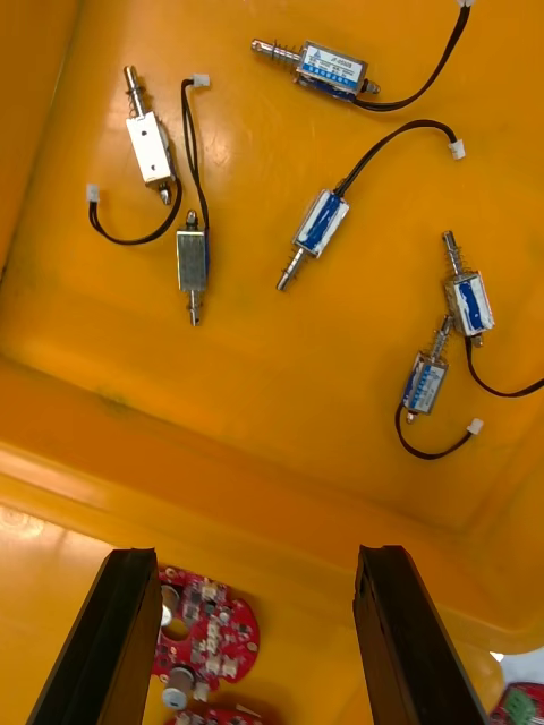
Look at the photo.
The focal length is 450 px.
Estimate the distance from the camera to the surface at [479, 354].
244 millimeters

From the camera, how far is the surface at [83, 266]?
233 millimeters

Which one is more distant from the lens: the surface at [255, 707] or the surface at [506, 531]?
The surface at [255, 707]

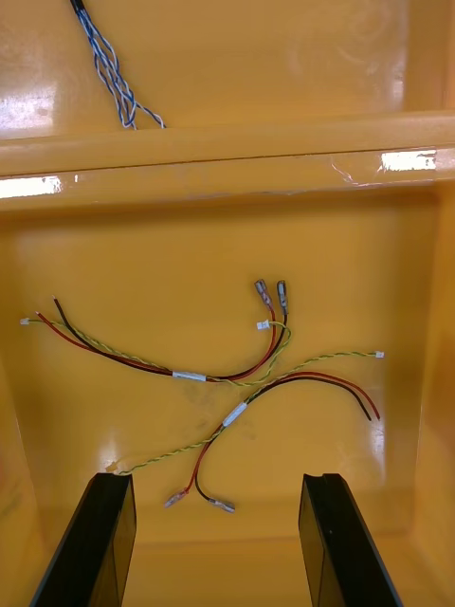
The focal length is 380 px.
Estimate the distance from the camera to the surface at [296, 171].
171 millimeters

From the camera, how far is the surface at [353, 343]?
261 millimeters

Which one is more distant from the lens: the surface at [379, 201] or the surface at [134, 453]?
The surface at [134, 453]

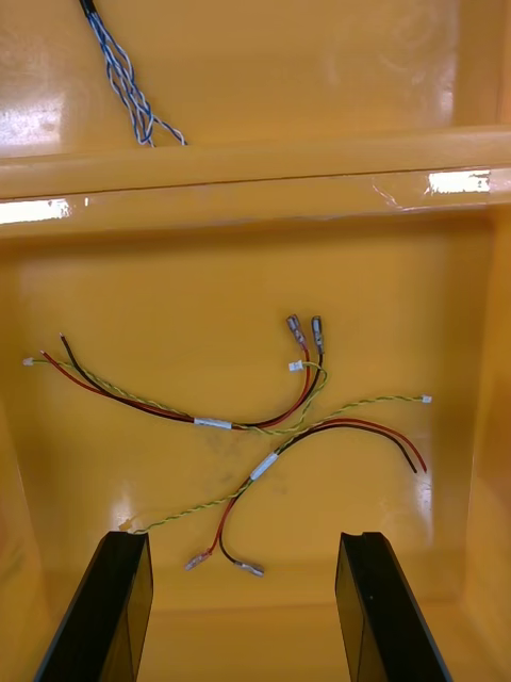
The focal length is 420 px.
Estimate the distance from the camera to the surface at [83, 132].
223 millimeters

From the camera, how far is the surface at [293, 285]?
244 millimeters

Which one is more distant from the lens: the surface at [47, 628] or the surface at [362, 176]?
The surface at [47, 628]

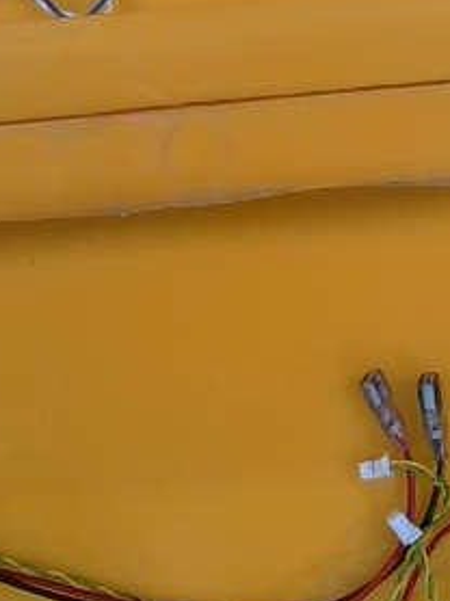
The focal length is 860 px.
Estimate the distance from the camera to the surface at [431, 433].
214 millimeters

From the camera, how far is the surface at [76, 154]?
142 millimeters

